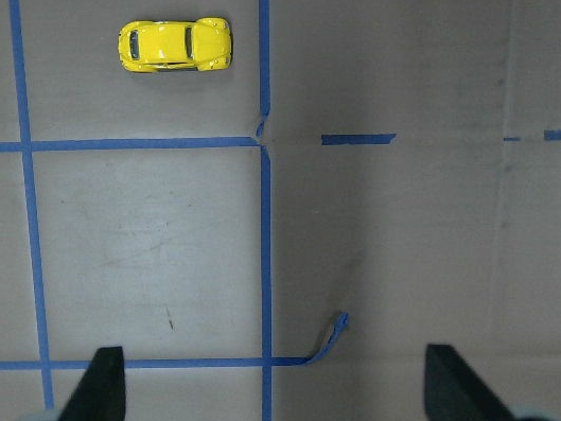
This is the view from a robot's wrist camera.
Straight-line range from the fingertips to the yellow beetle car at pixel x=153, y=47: 0.343m.
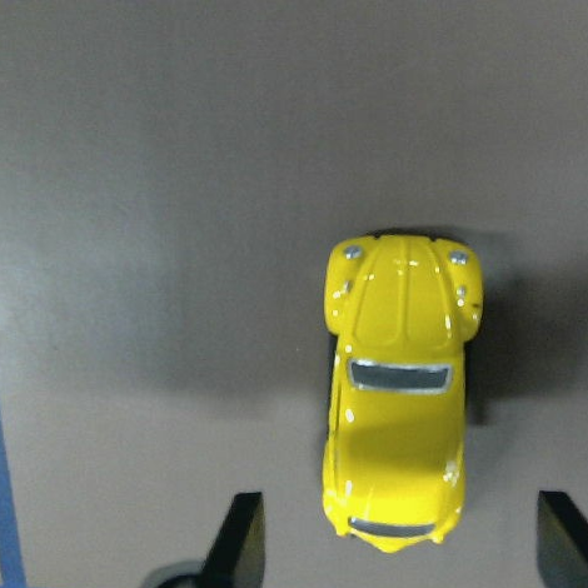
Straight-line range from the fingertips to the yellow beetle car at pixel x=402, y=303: 0.058m.
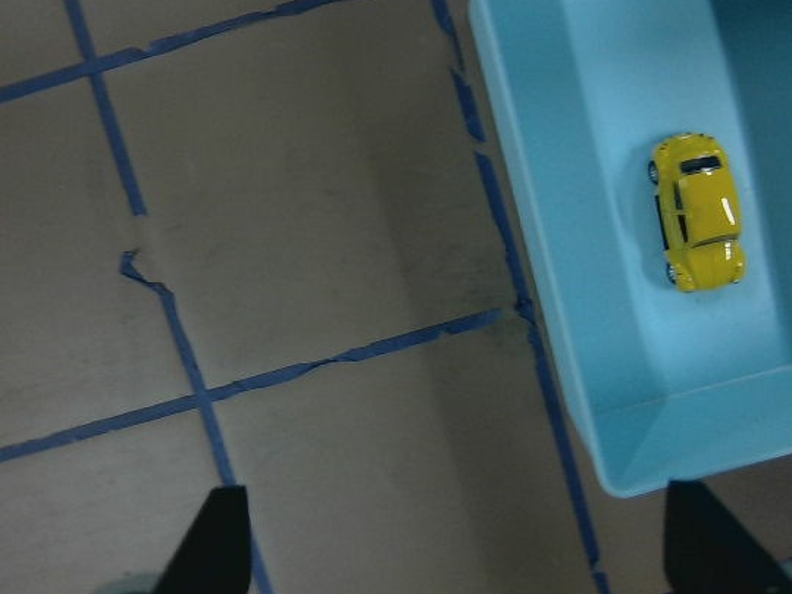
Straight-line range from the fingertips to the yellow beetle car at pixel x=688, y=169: 0.342m.
